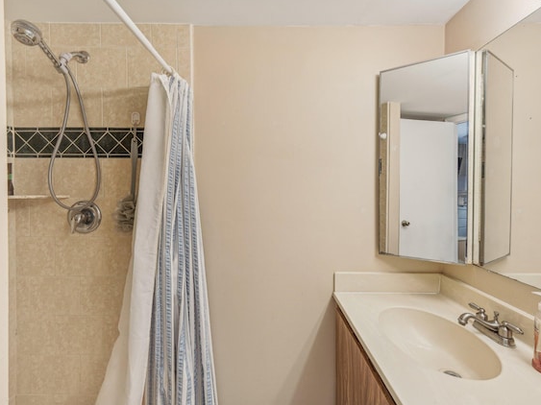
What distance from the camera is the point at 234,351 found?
1.31 meters

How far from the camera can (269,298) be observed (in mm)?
1319

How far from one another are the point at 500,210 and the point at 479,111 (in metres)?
0.42

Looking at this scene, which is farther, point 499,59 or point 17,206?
point 17,206

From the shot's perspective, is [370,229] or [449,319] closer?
[449,319]

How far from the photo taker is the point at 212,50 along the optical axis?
4.22 ft

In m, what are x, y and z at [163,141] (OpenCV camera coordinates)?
(-0.44, -0.25, 1.06)

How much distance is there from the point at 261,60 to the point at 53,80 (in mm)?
1041

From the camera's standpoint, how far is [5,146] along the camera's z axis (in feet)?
0.99

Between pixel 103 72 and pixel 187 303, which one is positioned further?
pixel 103 72

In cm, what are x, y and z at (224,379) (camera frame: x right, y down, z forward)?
(-24, 92, 130)

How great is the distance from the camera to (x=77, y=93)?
1.21 meters

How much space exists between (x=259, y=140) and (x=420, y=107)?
79 centimetres

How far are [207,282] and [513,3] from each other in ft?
5.69

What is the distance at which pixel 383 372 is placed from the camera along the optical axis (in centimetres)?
73

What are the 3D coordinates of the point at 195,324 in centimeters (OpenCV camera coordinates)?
(-32, 52, 108)

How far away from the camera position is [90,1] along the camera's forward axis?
1.12 meters

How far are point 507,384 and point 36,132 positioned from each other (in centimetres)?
210

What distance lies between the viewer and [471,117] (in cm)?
108

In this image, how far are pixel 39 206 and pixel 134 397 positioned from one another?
3.31 feet

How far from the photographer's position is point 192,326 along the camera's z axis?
41.5 inches
